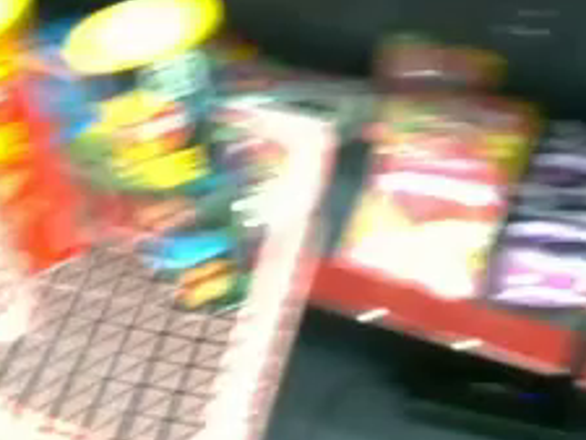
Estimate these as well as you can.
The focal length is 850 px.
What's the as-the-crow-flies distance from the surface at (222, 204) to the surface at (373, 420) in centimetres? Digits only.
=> 63.9
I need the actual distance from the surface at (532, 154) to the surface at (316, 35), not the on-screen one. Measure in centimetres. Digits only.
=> 27.7
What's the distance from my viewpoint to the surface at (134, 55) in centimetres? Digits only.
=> 47.8
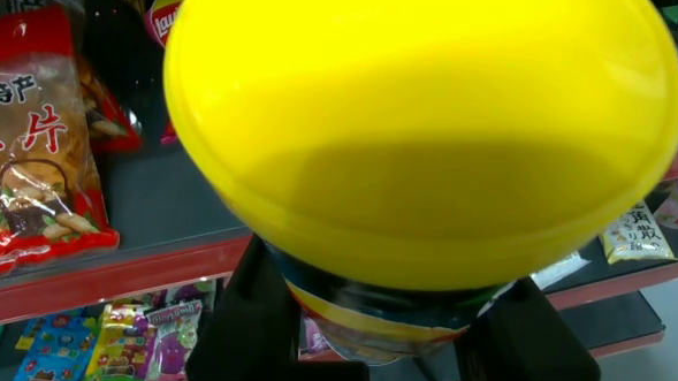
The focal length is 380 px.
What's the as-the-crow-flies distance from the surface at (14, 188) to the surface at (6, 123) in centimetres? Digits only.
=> 7.0
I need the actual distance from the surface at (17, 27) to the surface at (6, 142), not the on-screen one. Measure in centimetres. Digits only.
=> 13.7
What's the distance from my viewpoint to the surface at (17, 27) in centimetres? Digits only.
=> 41.0
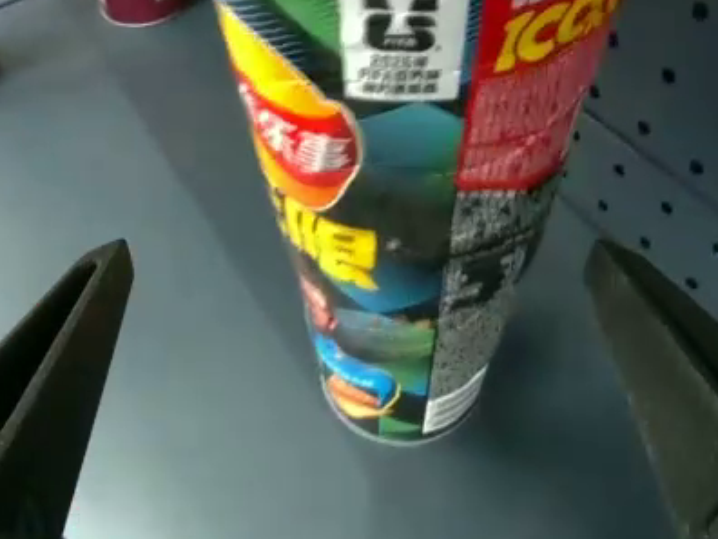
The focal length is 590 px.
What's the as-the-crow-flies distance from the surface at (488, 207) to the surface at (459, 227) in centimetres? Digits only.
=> 0.7
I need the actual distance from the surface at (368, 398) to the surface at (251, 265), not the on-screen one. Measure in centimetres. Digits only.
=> 11.2
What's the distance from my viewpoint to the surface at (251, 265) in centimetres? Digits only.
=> 28.9
